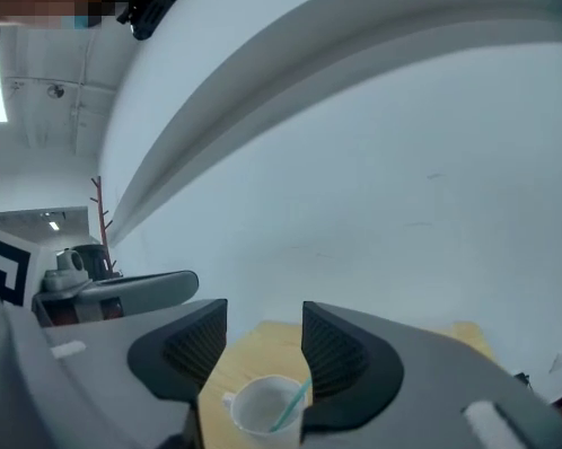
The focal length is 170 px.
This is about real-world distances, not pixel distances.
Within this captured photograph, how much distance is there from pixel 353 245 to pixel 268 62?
1.755ft

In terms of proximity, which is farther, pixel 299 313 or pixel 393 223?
pixel 299 313

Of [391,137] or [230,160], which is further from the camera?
[230,160]

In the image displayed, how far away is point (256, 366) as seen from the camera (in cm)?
34.7

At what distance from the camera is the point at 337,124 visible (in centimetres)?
37.6

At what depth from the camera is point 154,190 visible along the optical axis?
870 millimetres

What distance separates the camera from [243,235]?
0.551 m

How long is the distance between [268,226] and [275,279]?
0.535 feet

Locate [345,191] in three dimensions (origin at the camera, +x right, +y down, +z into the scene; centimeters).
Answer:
(15.4, -7.8, 39.0)

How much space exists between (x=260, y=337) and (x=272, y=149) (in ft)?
1.807

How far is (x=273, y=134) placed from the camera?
46.1 cm

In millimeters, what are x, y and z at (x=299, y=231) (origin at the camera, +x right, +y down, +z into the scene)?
(50, 20, 455)

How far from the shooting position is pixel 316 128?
402mm

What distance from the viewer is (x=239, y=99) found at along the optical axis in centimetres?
47.9

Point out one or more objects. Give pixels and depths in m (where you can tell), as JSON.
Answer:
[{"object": "straw", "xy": [295, 401]}, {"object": "desk", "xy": [246, 349], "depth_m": 0.405}, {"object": "cup", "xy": [265, 440]}]

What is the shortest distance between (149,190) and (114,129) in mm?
920

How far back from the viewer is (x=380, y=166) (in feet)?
1.136

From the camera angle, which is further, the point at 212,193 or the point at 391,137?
the point at 212,193
